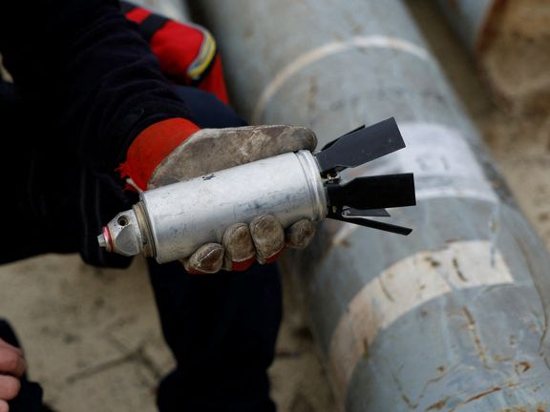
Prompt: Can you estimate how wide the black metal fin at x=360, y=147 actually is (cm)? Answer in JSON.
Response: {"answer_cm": 2.8}

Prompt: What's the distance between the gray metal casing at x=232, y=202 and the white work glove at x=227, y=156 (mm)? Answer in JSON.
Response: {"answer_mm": 66}

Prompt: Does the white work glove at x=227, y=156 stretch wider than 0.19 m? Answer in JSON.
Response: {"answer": false}

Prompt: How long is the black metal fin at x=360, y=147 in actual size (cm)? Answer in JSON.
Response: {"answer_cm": 7.4}

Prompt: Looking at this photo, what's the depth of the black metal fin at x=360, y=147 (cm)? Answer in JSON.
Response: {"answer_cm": 98.1}

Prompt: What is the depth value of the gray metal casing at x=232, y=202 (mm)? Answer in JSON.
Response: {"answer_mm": 955}

